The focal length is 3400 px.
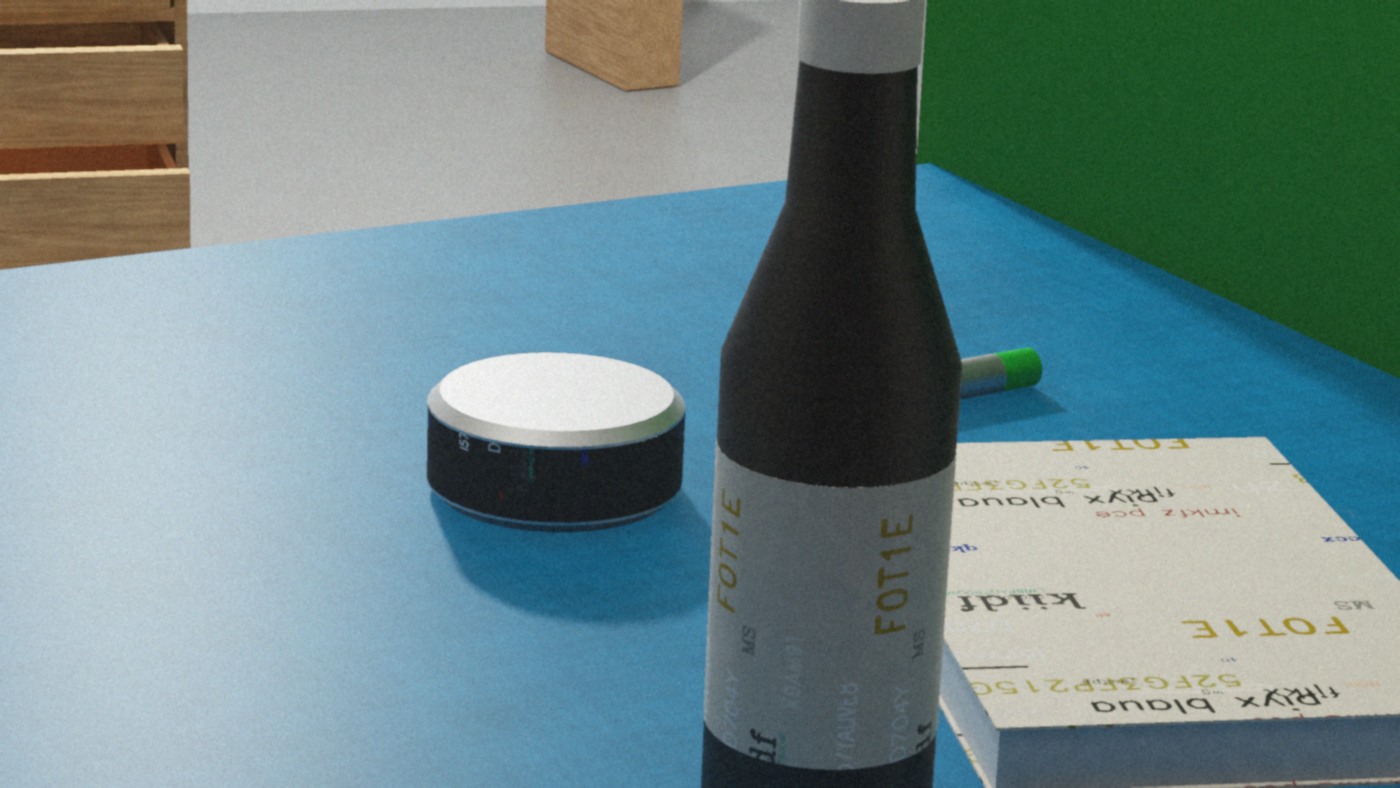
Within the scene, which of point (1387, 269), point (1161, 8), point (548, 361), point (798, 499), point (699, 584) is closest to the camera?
point (798, 499)

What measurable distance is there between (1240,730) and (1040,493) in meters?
0.17

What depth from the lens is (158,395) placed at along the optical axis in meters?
1.20

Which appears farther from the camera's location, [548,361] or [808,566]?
[548,361]

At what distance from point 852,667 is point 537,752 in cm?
13.6

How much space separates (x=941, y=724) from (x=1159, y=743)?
0.07 meters

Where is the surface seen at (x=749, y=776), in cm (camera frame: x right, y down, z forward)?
(1.2, 9.6, 85.3)

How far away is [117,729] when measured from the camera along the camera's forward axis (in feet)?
3.10

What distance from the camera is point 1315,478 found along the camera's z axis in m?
1.17

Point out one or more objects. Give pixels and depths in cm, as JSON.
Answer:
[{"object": "can", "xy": [555, 442], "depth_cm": 108.3}]

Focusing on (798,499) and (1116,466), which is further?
(1116,466)

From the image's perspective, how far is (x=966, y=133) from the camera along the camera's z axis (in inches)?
59.58

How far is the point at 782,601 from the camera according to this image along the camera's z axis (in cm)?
83.4

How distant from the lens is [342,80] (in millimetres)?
4201

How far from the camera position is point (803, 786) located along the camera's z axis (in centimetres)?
84.8

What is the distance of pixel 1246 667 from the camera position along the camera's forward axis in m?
0.96

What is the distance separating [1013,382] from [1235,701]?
0.32 metres

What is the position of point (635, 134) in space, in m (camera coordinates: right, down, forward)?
(-0.076, -0.306, 4.015)
